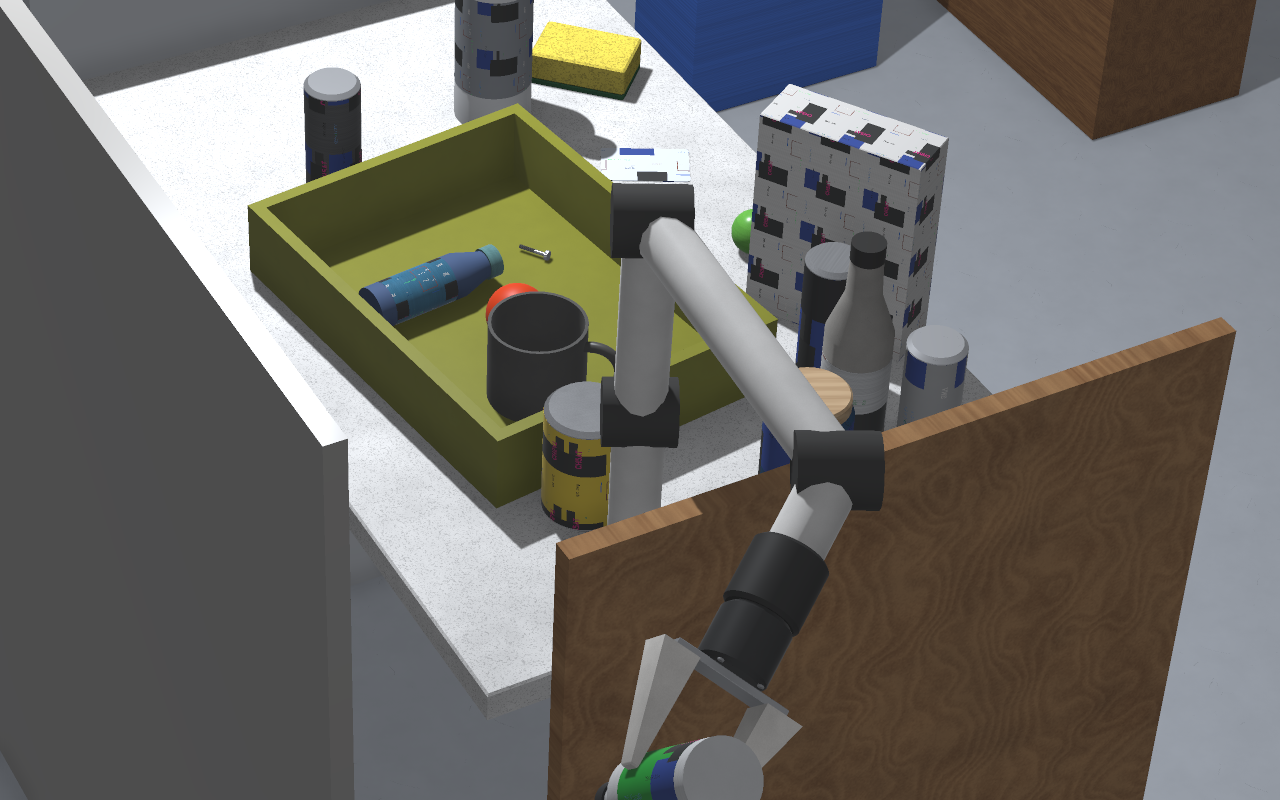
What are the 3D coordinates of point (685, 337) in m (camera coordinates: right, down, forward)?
(0.041, -0.057, 3.012)

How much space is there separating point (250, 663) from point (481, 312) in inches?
18.52

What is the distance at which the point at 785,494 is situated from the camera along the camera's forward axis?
2.46 meters

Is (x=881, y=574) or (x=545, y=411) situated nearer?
(x=881, y=574)

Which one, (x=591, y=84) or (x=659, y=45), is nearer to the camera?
(x=591, y=84)

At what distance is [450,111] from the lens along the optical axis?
3279mm

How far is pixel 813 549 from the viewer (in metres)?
2.28

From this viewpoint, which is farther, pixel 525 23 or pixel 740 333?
pixel 525 23

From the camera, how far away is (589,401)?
2.77 metres

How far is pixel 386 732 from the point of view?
12.242 ft

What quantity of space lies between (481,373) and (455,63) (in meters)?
0.41

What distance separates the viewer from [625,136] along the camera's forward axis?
3.26 metres

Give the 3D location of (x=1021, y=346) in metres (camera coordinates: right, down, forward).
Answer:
(0.497, -0.070, 4.322)

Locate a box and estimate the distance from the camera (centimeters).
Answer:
[841, 195], 292.7 centimeters

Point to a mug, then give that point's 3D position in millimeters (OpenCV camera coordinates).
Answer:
(536, 351), at (-93, -43, 2965)

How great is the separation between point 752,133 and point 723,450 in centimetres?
182.5

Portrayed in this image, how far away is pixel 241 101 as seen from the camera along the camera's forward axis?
3.28 metres

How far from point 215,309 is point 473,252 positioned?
1.822ft

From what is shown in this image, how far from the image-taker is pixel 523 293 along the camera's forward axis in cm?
292.2
